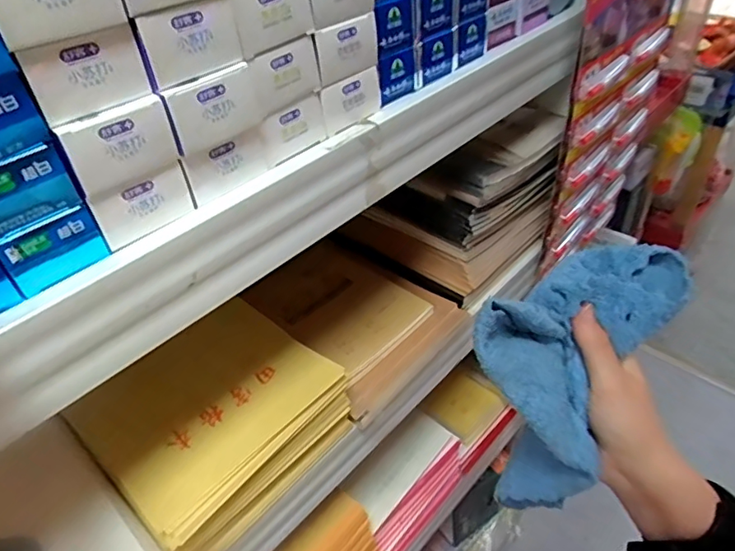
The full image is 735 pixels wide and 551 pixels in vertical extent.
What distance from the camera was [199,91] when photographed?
0.28 metres

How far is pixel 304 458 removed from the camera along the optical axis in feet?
1.60

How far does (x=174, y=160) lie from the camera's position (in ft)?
0.96

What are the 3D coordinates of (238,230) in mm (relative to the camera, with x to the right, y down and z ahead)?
(-80, -28, 329)

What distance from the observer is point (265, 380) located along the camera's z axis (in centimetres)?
49.3

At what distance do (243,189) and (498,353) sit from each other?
184 mm

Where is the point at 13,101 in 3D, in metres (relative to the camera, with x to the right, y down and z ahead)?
(-0.153, -0.075, 0.231)

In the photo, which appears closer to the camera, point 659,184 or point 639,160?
point 639,160

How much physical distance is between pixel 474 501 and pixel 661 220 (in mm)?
1253

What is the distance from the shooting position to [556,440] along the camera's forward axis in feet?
1.04

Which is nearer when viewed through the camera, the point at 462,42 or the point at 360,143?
the point at 360,143

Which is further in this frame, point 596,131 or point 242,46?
point 596,131

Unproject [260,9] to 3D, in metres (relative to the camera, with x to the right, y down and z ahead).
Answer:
(-0.060, -0.148, 0.295)

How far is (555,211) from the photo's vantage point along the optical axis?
643 millimetres

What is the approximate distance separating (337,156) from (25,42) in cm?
18.2

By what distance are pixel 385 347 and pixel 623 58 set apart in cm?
40.1

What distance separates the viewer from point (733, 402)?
1.85 metres

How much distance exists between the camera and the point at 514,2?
18.57 inches

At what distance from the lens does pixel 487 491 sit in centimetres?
107.9

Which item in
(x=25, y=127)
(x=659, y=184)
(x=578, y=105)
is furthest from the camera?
(x=659, y=184)

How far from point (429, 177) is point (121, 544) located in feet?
1.35

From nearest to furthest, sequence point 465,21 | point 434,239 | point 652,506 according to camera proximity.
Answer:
point 652,506, point 465,21, point 434,239

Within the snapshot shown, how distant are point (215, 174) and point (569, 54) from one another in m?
0.40
